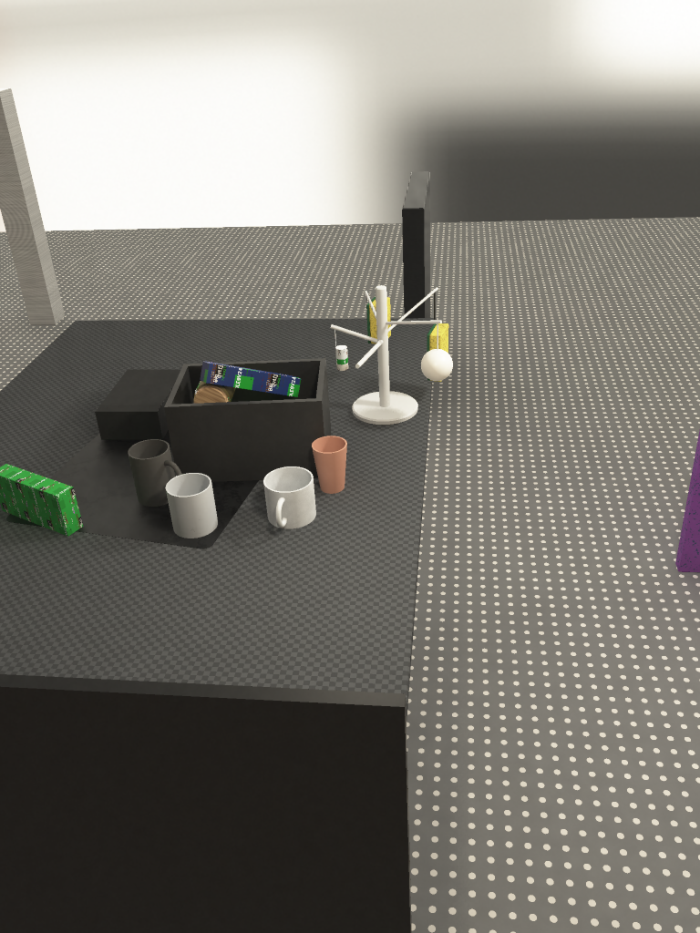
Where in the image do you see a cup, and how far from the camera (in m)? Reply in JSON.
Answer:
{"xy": [330, 463], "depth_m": 1.589}

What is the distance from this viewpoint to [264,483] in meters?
1.529

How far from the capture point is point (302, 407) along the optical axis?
5.265 feet

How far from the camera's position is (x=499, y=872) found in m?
1.709

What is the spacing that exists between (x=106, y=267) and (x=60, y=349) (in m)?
3.289

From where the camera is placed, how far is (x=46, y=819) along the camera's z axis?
1127mm

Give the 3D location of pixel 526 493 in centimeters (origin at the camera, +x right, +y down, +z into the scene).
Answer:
(60.3, 9.2, 289.8)

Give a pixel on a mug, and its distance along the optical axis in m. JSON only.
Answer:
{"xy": [291, 503], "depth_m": 1.510}

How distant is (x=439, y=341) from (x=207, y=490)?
649 mm

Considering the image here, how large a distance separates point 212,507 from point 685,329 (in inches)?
126.53

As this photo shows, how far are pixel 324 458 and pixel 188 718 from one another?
0.683 metres

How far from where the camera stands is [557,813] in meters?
1.819

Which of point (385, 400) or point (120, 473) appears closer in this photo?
point (120, 473)

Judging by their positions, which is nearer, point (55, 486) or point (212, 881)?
point (212, 881)

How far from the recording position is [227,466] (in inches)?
65.89

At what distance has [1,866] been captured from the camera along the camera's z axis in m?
1.197

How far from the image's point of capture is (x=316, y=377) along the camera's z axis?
1.779 metres

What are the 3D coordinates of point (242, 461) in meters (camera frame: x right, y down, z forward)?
(-0.211, -0.010, 1.668)
